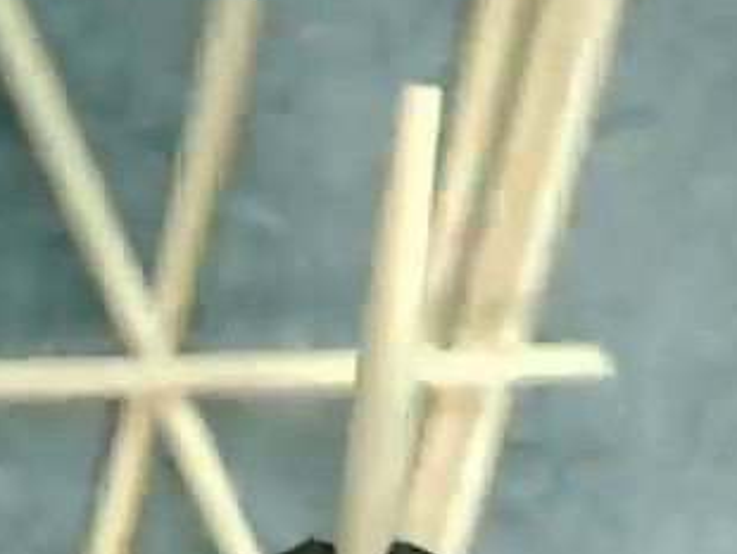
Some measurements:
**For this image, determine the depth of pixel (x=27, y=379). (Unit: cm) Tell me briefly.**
Pixel (x=27, y=379) has a depth from the camera of 17.0 centimetres.

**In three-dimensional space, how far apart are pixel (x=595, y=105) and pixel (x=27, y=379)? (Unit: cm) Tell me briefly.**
Pixel (x=595, y=105) and pixel (x=27, y=379) sit about 9.9 centimetres from each other.

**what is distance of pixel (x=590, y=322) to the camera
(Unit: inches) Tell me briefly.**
The camera is separated from pixel (x=590, y=322) by 6.8 inches.

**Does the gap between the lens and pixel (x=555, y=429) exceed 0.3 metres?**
No

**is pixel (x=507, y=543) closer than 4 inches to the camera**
No

